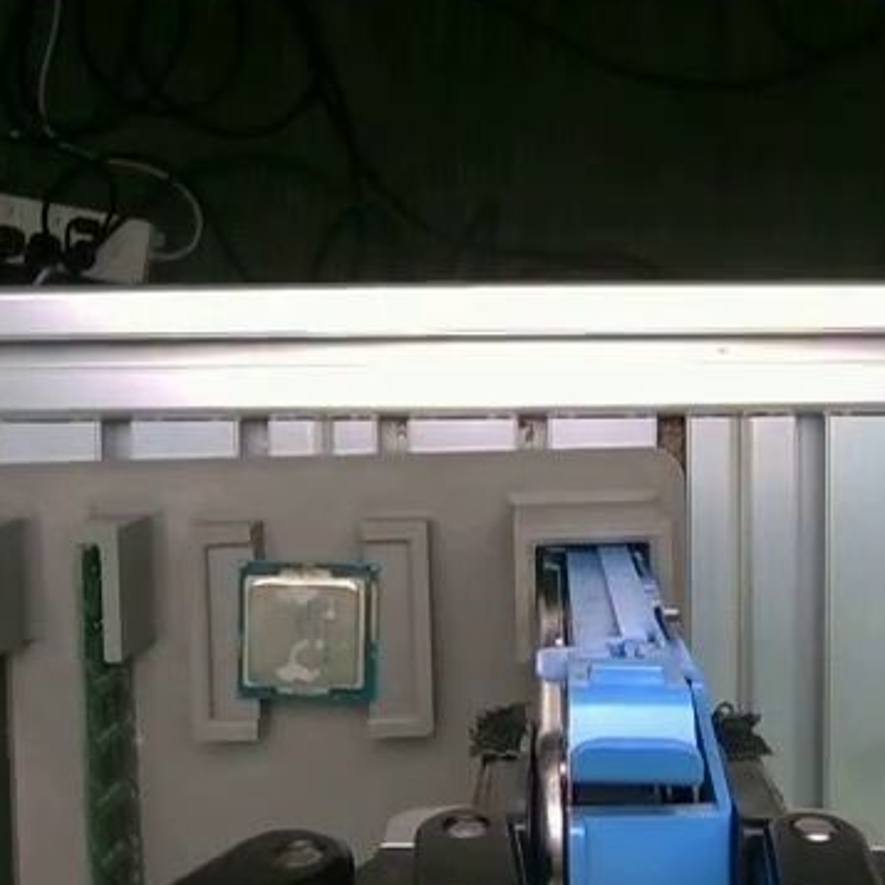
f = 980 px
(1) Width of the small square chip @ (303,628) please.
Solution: around 0.036 m
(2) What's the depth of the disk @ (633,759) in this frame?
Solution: around 0.124 m
